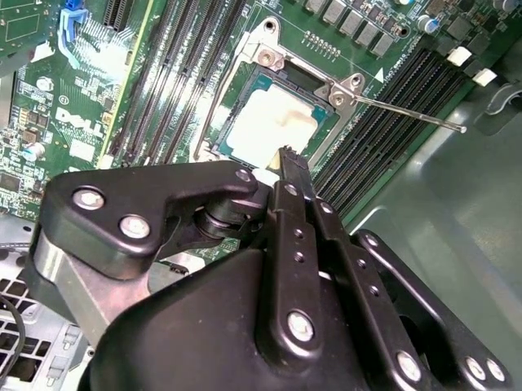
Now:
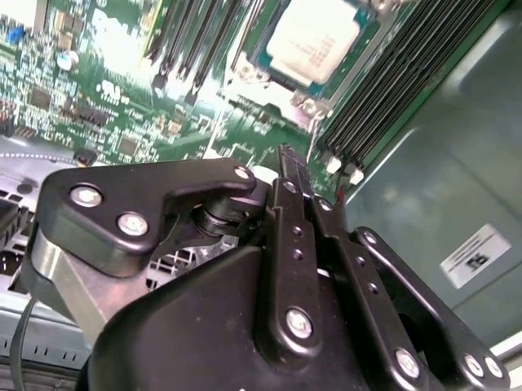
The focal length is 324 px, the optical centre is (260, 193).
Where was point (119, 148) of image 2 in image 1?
hidden
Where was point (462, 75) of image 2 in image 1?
[423, 159]
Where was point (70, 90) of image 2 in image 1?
[38, 174]
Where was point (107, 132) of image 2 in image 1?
hidden
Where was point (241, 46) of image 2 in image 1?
[201, 137]
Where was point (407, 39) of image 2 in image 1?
[367, 129]
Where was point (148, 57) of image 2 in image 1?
[110, 153]
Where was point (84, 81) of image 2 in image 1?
[51, 167]
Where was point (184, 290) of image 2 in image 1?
on the gripper
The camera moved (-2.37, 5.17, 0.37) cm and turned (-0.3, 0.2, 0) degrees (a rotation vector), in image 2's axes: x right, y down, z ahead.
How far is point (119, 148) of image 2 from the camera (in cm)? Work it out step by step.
Match in image 1: hidden, so can't triangulate
Depth ≈ 22.5 cm
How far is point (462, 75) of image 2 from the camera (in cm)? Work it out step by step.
Match in image 1: (423, 159)
Lens distortion: small
Without the rotation = (423, 159) rotated by (0.3, -0.2, 0) degrees = (422, 157)
Parallax in y = 157 - 75 = 82 px
Pixels from centre = 157 - 193 = -36 px
Depth = (focal length * move down - pixels from centre * move ahead) / parallax = (324 * 5.17 - (-36) * 0.37) / 82 = (1675.08 - (-13.32)) / 82 = 1688.4 / 82 = 20.6 cm
